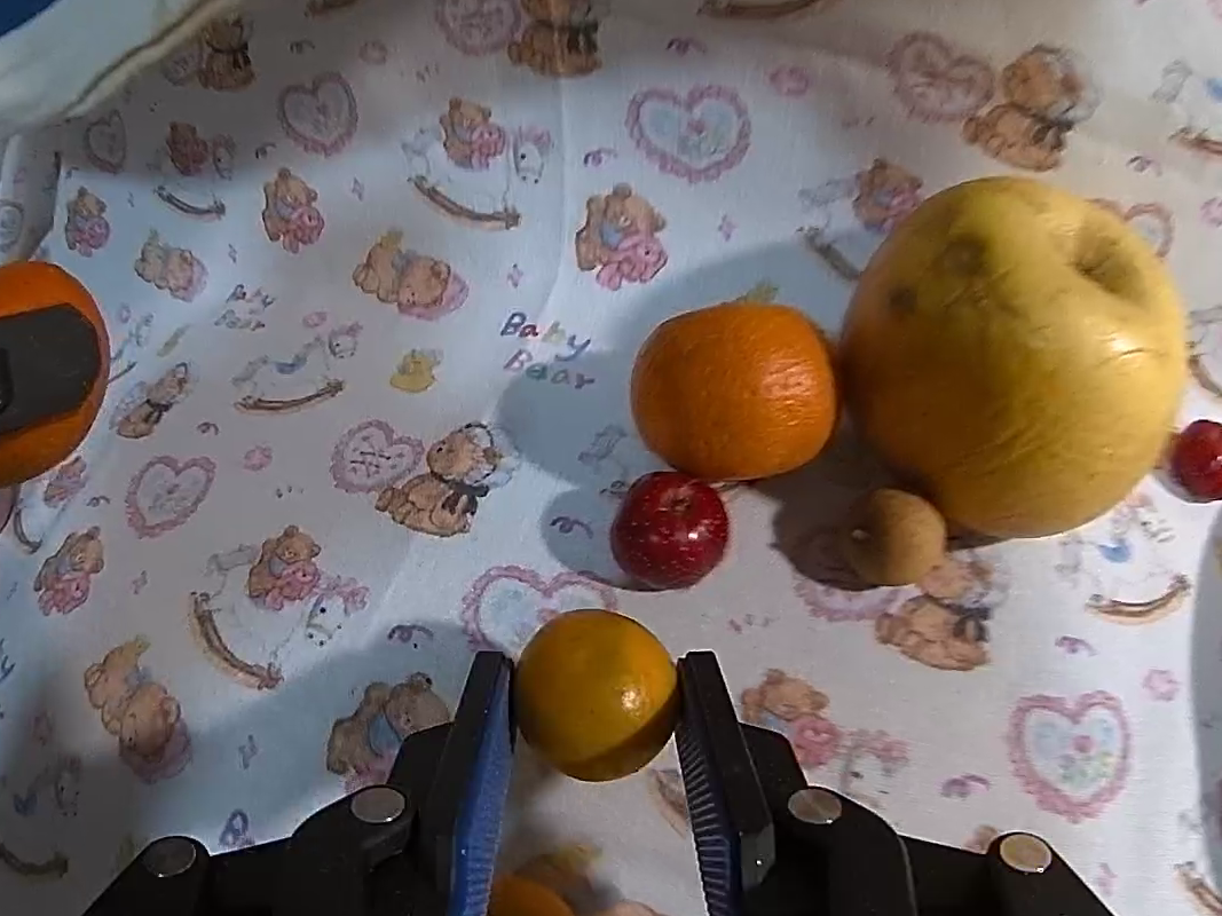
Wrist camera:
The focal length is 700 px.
Which is nearer in depth, the small tan round fruit near (896, 531) or the big yellow pear near (1010, 356)?
Answer:
The big yellow pear
Give me the range from the camera to the red fruit near (667, 537).
Answer:
15 centimetres
